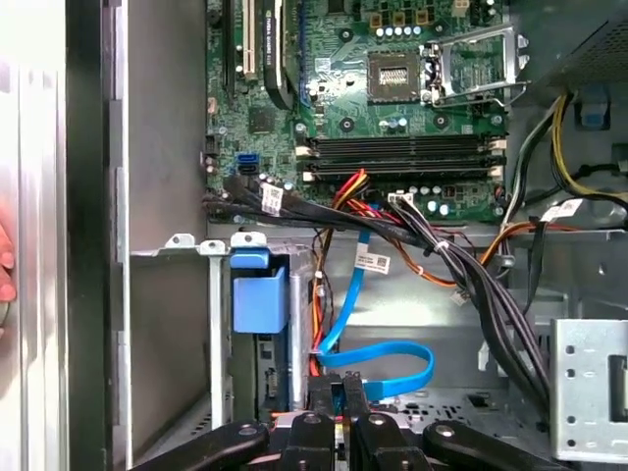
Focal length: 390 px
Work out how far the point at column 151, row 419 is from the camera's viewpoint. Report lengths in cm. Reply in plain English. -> 23.3 centimeters, roughly.
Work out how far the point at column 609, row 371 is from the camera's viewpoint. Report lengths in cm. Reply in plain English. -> 16.3 centimeters, roughly.
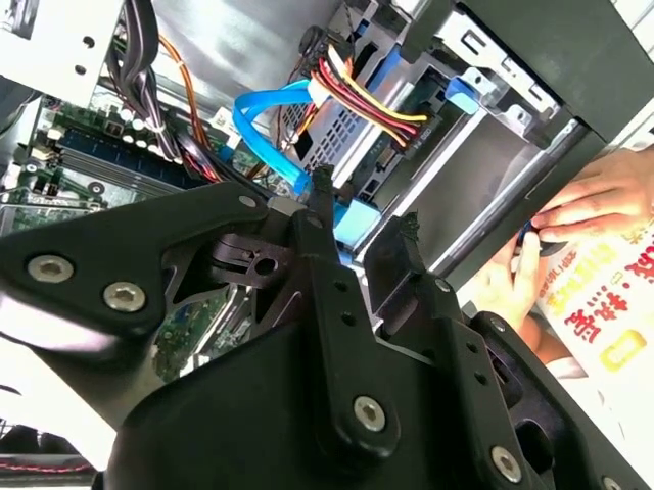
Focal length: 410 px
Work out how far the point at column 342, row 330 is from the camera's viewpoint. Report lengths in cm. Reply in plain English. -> 7.7 centimeters, roughly.
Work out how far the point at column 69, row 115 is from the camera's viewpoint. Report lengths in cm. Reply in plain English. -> 27.8 centimeters, roughly.
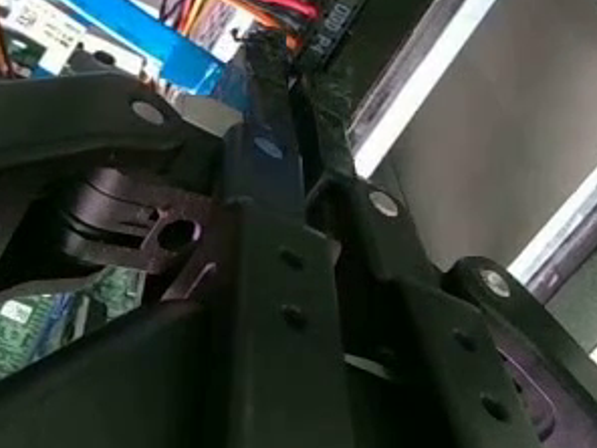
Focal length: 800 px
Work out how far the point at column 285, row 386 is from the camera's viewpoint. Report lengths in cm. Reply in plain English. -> 7.5 centimeters, roughly.
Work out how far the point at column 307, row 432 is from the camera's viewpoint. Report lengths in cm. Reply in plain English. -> 7.2 centimeters, roughly.
